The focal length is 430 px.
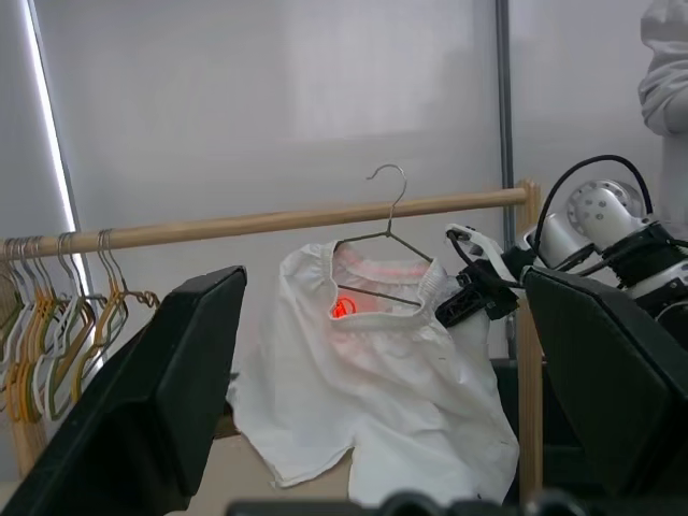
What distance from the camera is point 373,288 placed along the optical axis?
558 millimetres

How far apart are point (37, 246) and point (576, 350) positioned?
0.687 m

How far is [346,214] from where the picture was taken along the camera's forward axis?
2.165 feet

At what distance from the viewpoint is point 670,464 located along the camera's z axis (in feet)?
0.206

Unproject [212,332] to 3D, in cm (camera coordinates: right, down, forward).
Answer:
(-2.5, 1.4, 8.1)

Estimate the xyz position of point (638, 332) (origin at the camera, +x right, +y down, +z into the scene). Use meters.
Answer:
(0.049, 0.012, 0.069)

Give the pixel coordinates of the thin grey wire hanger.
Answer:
[387, 230]

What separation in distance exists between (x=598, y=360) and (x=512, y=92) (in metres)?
1.272

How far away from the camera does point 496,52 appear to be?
1.169m

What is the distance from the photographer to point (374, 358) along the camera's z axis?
578 mm

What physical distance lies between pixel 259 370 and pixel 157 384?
0.575 m

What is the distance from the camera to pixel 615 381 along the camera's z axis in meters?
0.072

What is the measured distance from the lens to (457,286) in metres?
0.528

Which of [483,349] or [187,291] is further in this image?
[483,349]

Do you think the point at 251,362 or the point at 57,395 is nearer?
the point at 57,395

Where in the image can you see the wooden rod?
(259,225)

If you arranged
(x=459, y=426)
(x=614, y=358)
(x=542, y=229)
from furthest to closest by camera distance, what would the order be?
(x=459, y=426) > (x=542, y=229) > (x=614, y=358)

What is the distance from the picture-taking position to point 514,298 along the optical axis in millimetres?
477

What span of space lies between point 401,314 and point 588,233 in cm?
23.3
